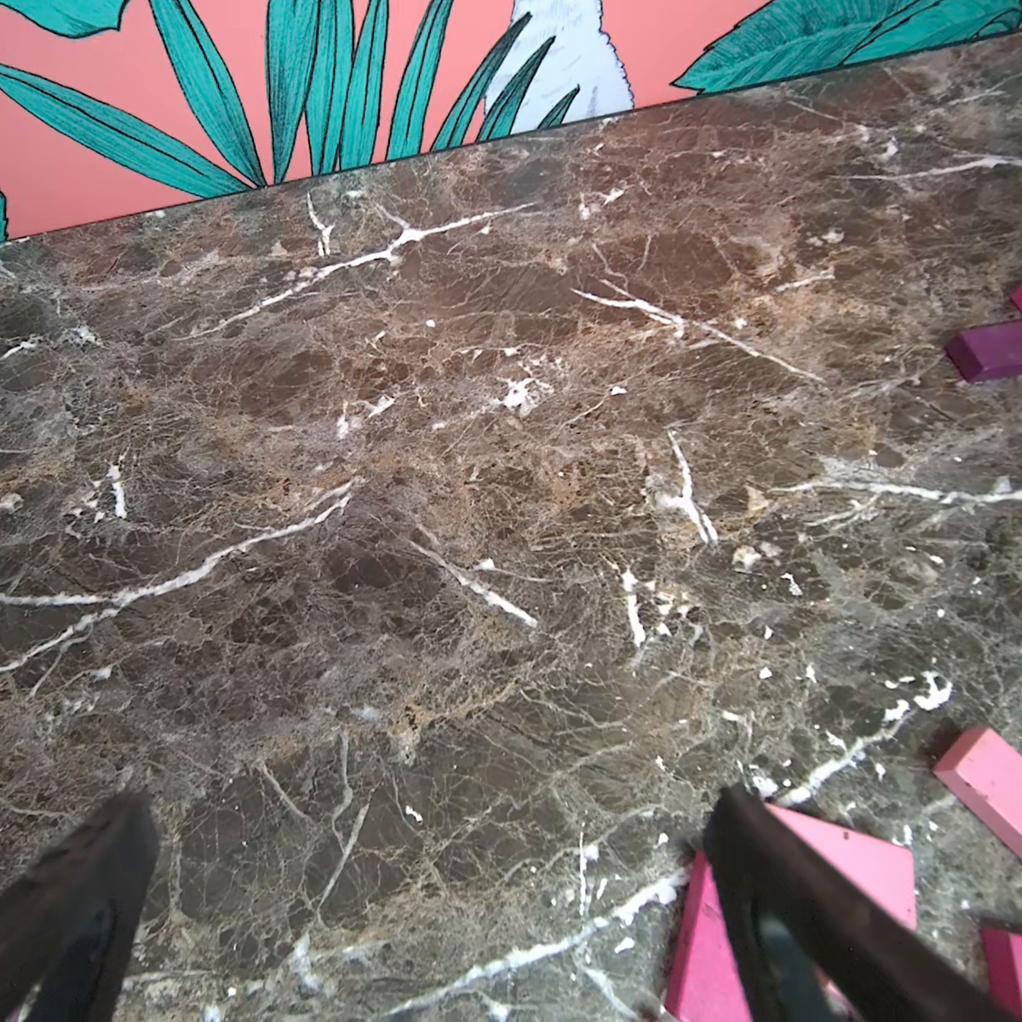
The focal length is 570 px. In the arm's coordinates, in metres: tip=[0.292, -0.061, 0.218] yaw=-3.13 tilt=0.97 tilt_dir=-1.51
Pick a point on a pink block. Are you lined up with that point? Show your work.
Pink block: at (705, 988)
Where the gripper would land if lowered straight down: (456, 826)
Error right in the picture: about 0.099 m
Error up in the picture: about -0.054 m
Picture right, in the arm's axes = (cos(yaw), sin(yaw)) = (cos(-3.13), sin(-3.13)) = (-1.000, -0.012)
Picture up, in the arm's axes = (-sin(yaw), cos(yaw)) = (0.012, -1.000)
Move = error right * picture right + error up * picture up = 0.099 * (-1.000, -0.012) + (-0.054) * (0.012, -1.000) = (-0.100, 0.053) m
Goal = tip + move = (0.292, -0.061) + (-0.100, 0.053) = (0.192, -0.008) m
Distance to move = sqrt((-0.100)^2 + 0.053^2) = 0.113 m
Lined up (within 0.02 m)? 0.113 >= 0.02, so no
